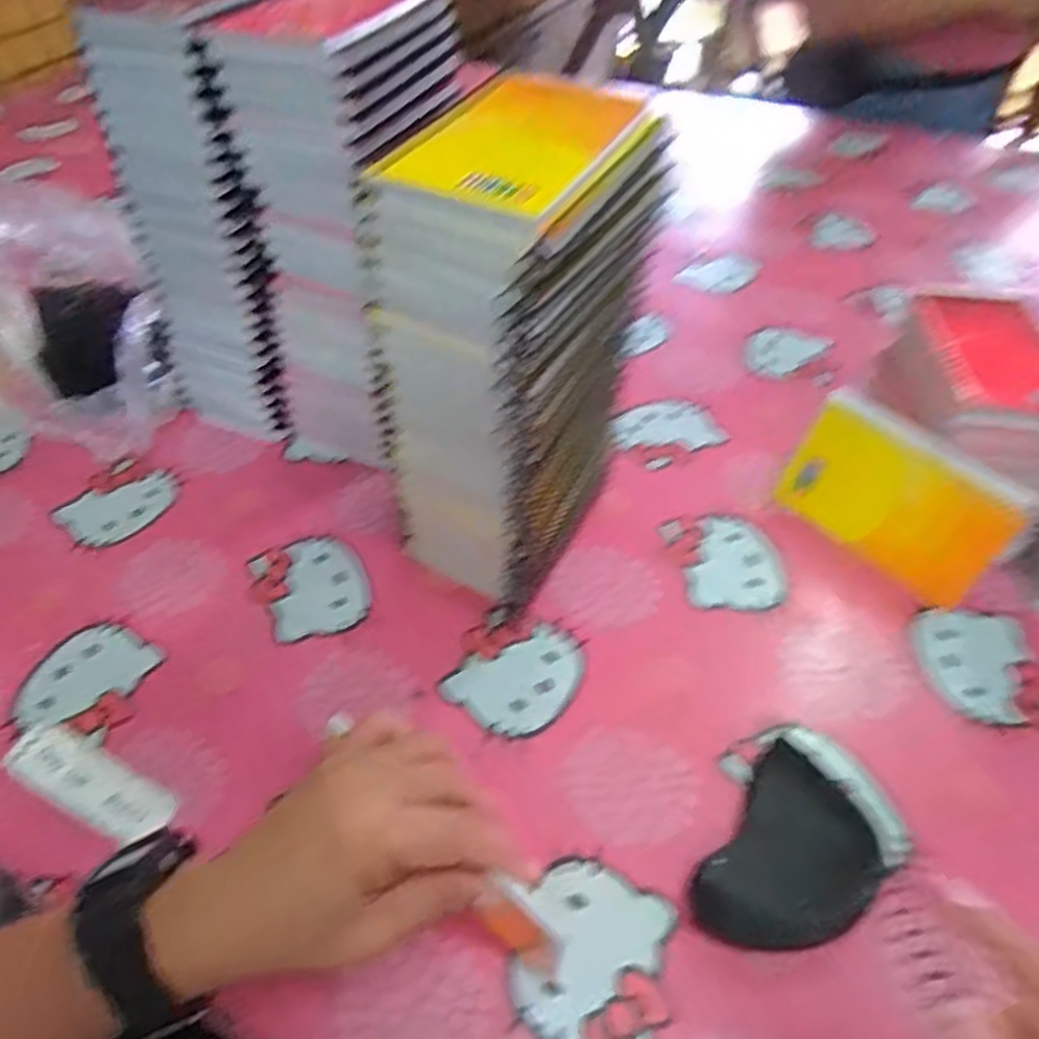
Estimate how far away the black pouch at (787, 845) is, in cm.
35.9
